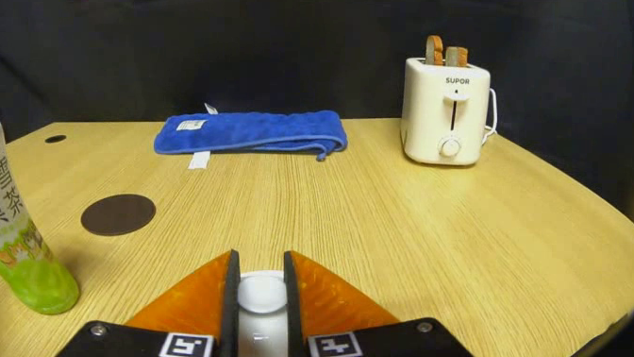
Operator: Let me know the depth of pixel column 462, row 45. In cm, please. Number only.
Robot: 62.3
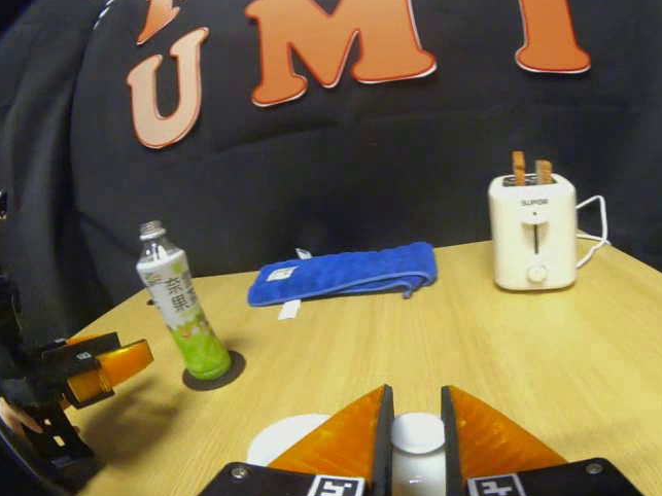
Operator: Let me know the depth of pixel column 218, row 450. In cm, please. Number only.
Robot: 25.6
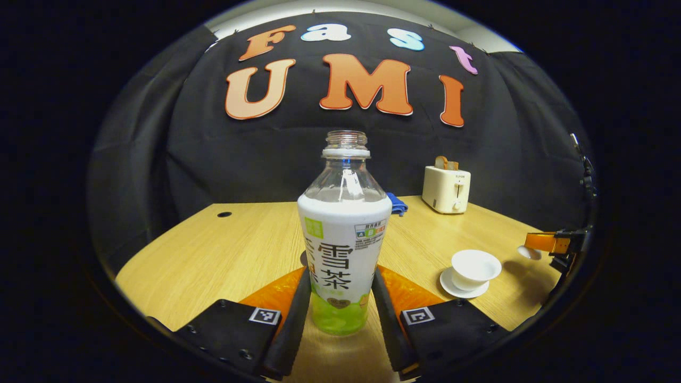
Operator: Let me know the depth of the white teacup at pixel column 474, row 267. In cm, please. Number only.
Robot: 15.6
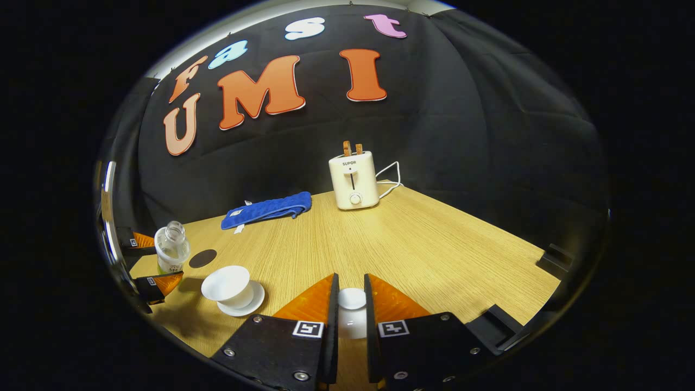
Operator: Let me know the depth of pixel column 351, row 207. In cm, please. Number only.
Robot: 52.6
